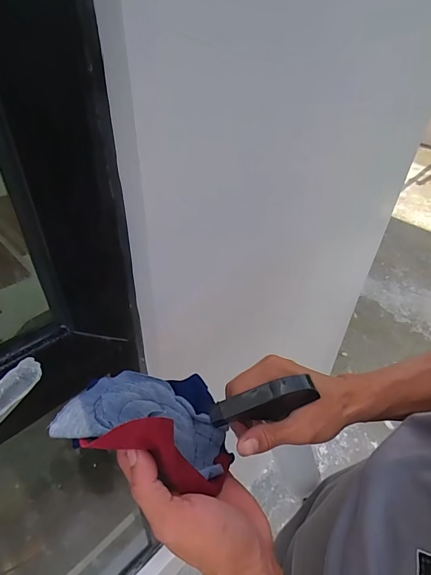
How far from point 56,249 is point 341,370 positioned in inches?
58.14

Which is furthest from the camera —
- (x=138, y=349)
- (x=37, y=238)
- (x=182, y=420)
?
(x=138, y=349)

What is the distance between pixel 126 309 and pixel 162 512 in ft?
0.733

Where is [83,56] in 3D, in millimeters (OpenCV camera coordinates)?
(-93, -162, 250)

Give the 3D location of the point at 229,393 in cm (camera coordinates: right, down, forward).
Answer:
(1.3, 10.0, 33.6)

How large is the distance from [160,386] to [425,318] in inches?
69.79

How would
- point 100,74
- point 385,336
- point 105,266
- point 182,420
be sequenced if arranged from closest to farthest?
point 100,74 < point 182,420 < point 105,266 < point 385,336

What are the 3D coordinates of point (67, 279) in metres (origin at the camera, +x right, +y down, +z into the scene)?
(-0.134, -0.007, 0.321)

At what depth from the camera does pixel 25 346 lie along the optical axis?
0.332 m

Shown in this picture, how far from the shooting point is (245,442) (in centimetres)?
27.9

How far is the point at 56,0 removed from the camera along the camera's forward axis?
22.8cm

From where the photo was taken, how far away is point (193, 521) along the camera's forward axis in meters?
0.226

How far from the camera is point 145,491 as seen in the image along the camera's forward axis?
232 millimetres

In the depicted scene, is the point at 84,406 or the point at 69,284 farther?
the point at 69,284

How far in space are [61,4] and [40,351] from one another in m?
0.272

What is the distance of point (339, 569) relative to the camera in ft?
0.831

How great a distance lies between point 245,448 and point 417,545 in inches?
4.77

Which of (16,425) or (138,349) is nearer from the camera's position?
(16,425)

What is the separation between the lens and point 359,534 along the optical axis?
0.253 meters

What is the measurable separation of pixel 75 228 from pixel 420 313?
1.858 m

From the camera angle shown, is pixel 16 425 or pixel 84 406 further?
pixel 16 425

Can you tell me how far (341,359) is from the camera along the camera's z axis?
5.186 ft

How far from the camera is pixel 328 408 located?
11.98 inches
